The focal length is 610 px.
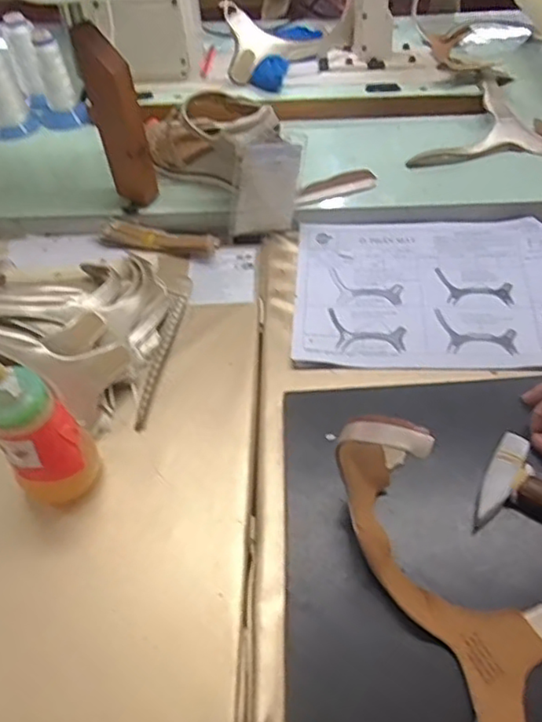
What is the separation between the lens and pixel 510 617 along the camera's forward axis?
427mm

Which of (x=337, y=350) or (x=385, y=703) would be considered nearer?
(x=385, y=703)

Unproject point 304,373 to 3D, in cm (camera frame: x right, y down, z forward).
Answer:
(3.3, 1.2, 60.3)

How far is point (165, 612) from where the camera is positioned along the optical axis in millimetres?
471

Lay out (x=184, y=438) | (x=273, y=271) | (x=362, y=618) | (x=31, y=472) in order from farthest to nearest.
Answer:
(x=273, y=271)
(x=184, y=438)
(x=31, y=472)
(x=362, y=618)

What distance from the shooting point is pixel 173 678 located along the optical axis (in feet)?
1.447

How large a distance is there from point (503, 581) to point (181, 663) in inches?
9.54

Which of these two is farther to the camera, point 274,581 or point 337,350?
point 337,350

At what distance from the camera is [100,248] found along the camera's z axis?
72.5 centimetres

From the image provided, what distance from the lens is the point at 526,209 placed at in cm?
69.5

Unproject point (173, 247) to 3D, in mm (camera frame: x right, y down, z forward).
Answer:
(-110, -130, 704)

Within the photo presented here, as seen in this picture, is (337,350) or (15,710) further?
(337,350)

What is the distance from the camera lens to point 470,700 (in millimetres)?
396

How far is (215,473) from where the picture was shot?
0.538 meters

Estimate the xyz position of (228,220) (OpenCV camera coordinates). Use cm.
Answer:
(-4.8, -16.5, 71.7)

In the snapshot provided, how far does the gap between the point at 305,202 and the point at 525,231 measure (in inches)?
10.01

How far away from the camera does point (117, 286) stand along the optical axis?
0.629m

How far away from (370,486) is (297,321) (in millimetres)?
222

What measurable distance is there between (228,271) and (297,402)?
20.6 cm

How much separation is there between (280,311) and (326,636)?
13.14 inches

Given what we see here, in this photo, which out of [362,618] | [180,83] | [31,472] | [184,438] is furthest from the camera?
[180,83]

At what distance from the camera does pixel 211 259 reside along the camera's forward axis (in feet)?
2.314

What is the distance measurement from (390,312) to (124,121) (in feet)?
1.126
